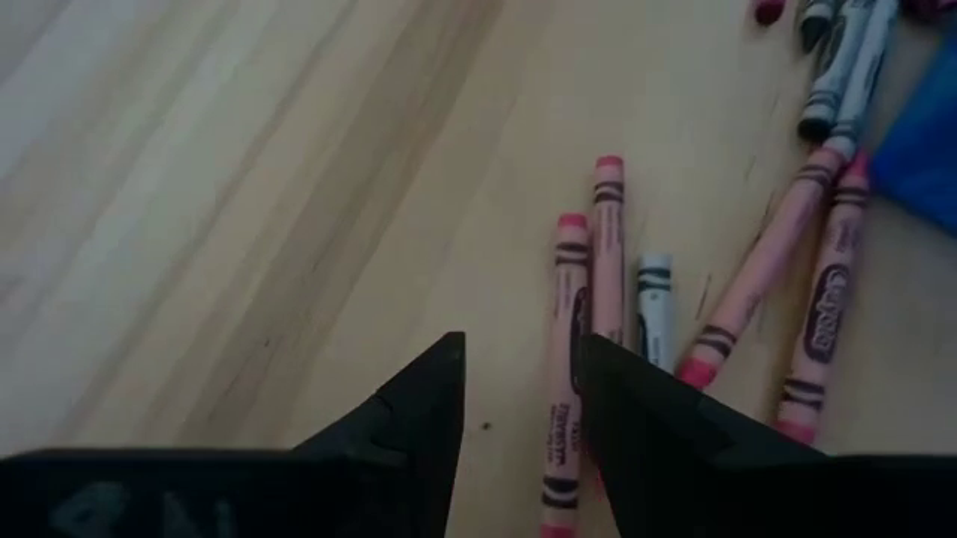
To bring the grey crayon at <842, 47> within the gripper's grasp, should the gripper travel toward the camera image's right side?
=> Yes
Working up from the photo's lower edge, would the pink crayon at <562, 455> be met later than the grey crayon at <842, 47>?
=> No
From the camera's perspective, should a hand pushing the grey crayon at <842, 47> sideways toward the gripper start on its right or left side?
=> Right
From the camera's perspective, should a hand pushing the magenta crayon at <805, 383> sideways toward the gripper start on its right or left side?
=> Right
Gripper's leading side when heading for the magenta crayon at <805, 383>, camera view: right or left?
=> Right
